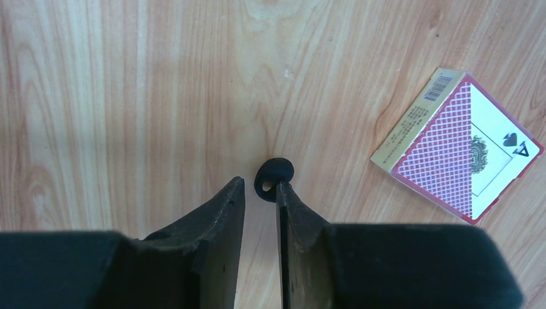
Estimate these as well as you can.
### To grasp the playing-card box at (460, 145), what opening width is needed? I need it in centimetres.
6.5 centimeters

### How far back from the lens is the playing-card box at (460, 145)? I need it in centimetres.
15.7 centimeters

